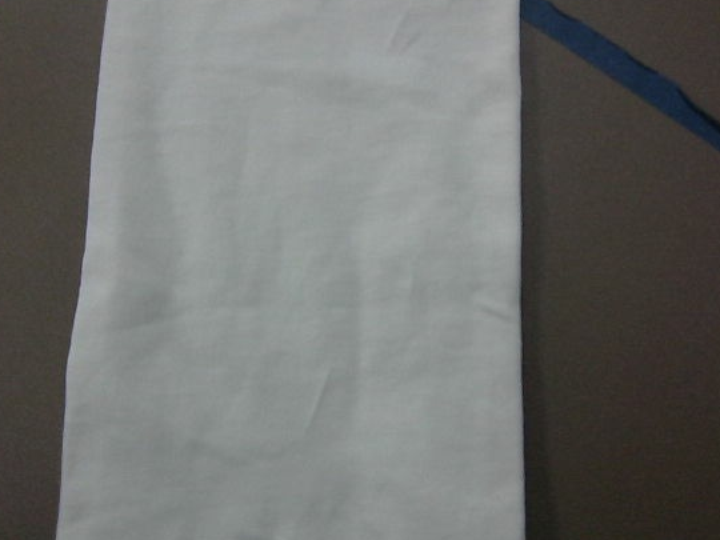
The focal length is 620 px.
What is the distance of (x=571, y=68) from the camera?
182 millimetres

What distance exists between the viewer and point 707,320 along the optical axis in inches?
6.48

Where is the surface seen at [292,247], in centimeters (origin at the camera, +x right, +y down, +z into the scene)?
(-1.9, -0.6, 17.1)

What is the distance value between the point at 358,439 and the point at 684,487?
82 millimetres

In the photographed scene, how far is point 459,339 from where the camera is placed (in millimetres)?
163

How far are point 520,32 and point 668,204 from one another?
66 millimetres

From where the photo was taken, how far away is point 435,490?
155mm

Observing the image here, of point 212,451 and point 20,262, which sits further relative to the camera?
point 20,262

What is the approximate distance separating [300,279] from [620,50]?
0.116m

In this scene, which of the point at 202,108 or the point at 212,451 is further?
the point at 202,108

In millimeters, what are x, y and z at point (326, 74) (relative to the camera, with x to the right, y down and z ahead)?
(-10, -58, 182)

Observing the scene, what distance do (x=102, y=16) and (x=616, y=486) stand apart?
0.206 meters

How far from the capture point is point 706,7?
18.5 centimetres

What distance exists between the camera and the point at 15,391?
173mm

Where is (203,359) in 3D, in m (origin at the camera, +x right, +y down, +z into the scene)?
(-0.042, 0.024, 0.166)

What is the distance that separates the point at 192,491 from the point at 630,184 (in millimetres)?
144

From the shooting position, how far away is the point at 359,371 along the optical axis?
0.162 metres

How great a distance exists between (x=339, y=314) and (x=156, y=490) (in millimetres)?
65

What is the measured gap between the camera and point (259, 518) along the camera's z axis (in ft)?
0.513

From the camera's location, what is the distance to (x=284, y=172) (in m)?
0.176

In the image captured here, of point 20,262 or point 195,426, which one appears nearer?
point 195,426
